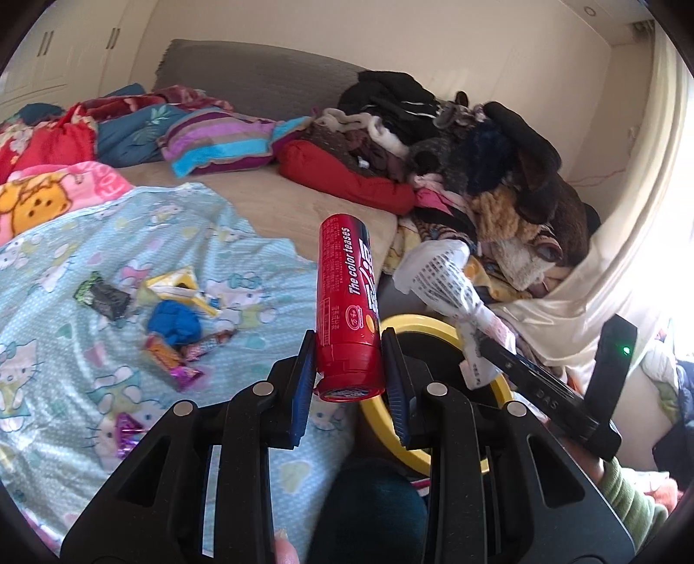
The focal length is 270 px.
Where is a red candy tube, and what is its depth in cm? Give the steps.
Location: (345, 313)
Edges: (316, 308), (377, 308)
Size in the image = 377 − 316 = 61 px
True size ≈ 2.6 cm
Depth = focal length × true size ÷ size in the image = 270 × 2.6 ÷ 61 = 11.5 cm
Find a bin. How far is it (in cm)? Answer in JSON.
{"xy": [417, 323], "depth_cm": 41.5}
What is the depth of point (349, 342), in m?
0.102
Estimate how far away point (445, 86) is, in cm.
128.6
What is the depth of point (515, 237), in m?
0.837
